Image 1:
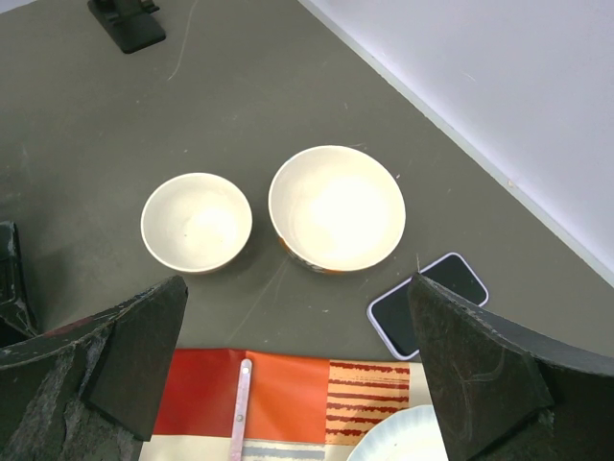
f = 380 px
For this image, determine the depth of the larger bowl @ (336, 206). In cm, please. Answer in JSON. {"result_cm": 48.1}
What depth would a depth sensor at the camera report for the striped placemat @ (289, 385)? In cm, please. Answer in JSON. {"result_cm": 40.2}
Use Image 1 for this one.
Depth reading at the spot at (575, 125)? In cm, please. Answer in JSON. {"result_cm": 46.4}
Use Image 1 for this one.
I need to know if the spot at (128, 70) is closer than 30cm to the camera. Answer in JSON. {"result": false}
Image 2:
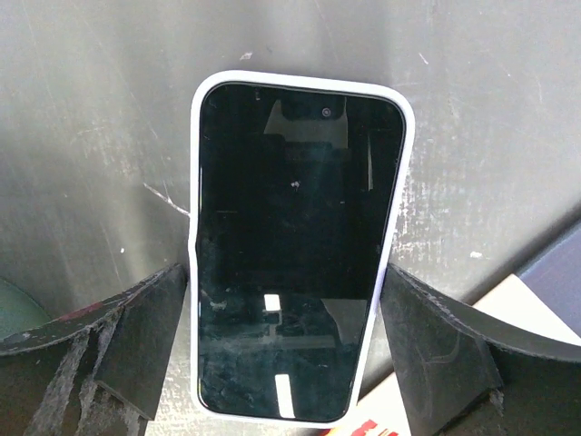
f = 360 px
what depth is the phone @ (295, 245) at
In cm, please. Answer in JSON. {"result_cm": 13.5}
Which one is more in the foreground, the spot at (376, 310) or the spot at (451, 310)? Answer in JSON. {"result": "spot at (451, 310)"}
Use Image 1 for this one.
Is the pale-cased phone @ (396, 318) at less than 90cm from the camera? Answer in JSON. {"result": true}
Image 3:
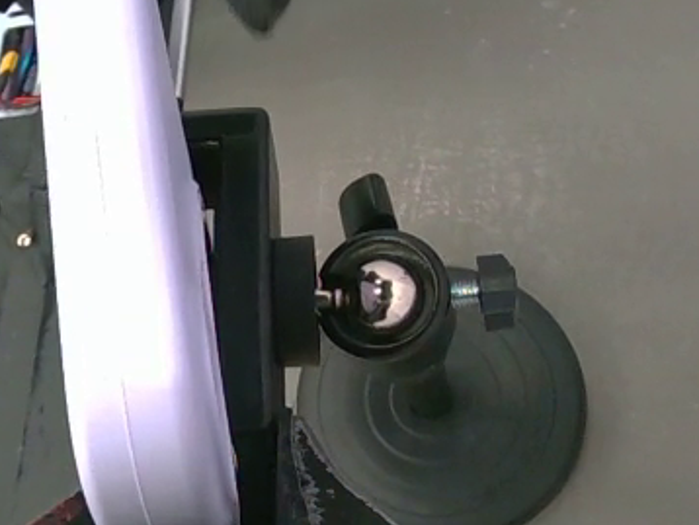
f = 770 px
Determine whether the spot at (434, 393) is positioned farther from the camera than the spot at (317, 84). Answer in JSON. {"result": false}
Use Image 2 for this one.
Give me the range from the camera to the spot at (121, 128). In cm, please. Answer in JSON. {"result_cm": 12.9}
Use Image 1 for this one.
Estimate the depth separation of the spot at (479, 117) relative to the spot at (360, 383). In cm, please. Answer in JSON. {"result_cm": 14.4}
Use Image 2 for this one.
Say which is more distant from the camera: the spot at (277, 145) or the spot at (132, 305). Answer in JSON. {"result": "spot at (277, 145)"}
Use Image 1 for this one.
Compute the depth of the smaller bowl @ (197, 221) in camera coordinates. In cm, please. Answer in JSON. {"result_cm": 44.9}
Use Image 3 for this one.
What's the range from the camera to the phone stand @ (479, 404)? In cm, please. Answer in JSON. {"result_cm": 30.5}
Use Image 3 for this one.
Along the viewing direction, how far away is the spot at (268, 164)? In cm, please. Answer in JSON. {"result_cm": 14.8}
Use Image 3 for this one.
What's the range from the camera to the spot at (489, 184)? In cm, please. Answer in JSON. {"result_cm": 34.5}
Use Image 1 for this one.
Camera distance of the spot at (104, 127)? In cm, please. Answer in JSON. {"result_cm": 49.6}
